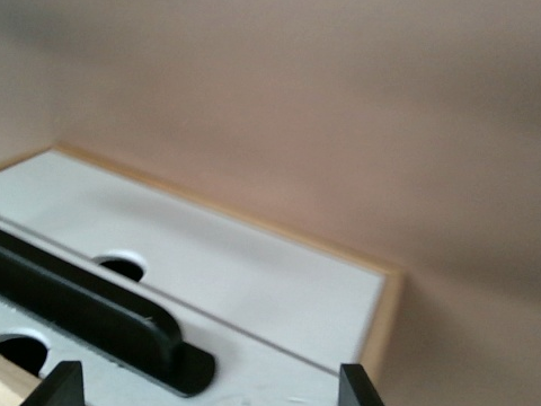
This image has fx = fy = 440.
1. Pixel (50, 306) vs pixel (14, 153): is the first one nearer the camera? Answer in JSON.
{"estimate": true}
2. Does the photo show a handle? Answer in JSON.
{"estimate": true}
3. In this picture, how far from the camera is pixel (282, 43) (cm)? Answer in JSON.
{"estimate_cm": 28.2}
